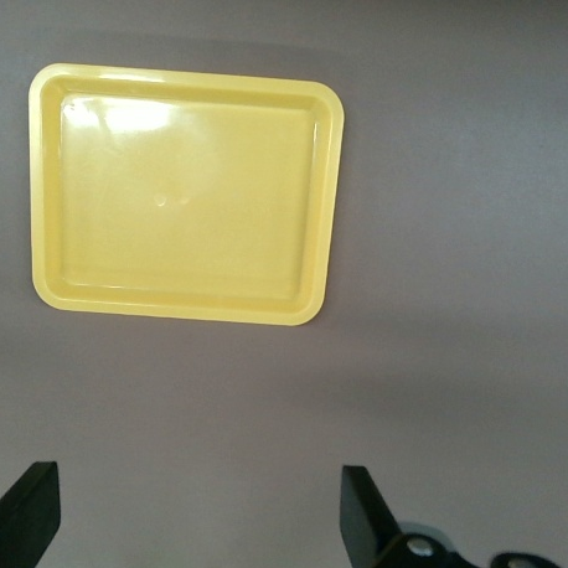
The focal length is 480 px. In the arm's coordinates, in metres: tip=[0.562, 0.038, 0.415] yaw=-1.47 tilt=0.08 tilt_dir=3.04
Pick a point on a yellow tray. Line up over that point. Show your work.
Yellow tray: pixel (185, 185)
Going straight down, the gripper lands at: (229, 281)
Error right in the picture ≈ -0.049 m
Error up in the picture ≈ 0.113 m
Picture right, in the arm's axes = (cos(yaw), sin(yaw)) = (cos(-1.47), sin(-1.47)) = (0.101, -0.995)
Picture up, in the arm's axes = (-sin(yaw), cos(yaw)) = (0.995, 0.101)
Move = error right * picture right + error up * picture up = -0.049 * (0.101, -0.995) + 0.113 * (0.995, 0.101) = (0.107, 0.060) m
Target = tip + move = (0.562, 0.038) + (0.107, 0.060) = (0.669, 0.098) m
Length of the move = sqrt(0.107^2 + 0.060^2) = 0.123 m
Lined up already (within 0.02 m)? 0.123 >= 0.02, so no
